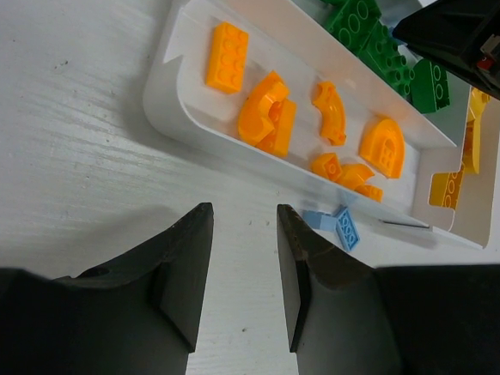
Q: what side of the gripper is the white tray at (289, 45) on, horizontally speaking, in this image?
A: right
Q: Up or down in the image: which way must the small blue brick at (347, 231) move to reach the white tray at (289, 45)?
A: up
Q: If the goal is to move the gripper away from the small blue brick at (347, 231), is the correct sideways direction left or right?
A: left
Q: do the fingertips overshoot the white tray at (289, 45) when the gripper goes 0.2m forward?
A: Yes.
